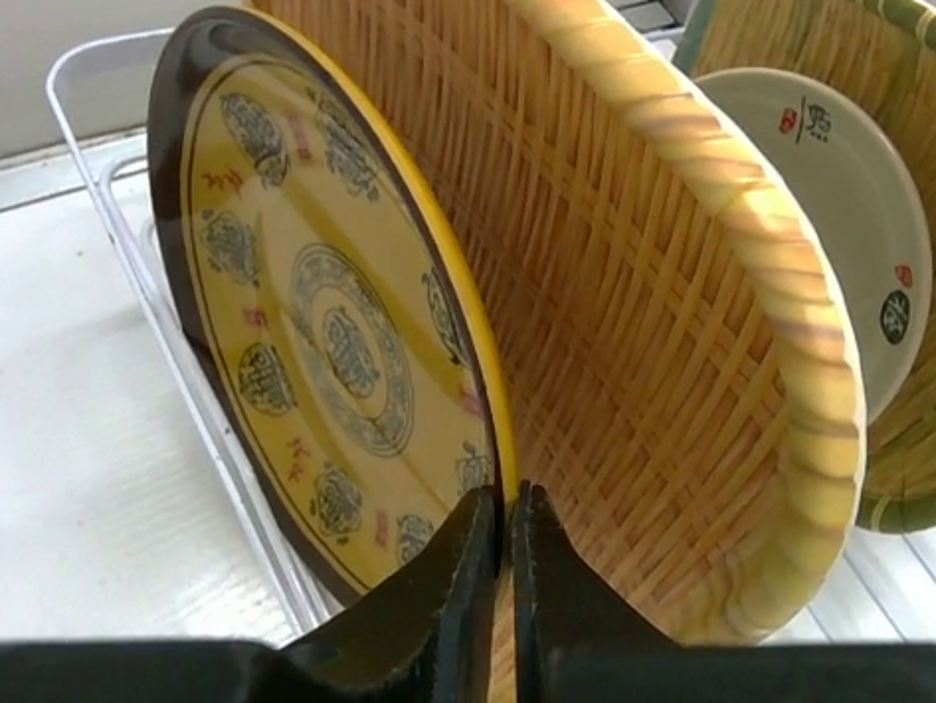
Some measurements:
[request] Euclidean distance, fingertips → the tan woven plate at [652, 284], in cm?
[reply] 5.0 centimeters.
[request] Euclidean distance, fingertips → the glossy round yellow plate at [323, 353], in cm?
[reply] 8.6 centimeters.
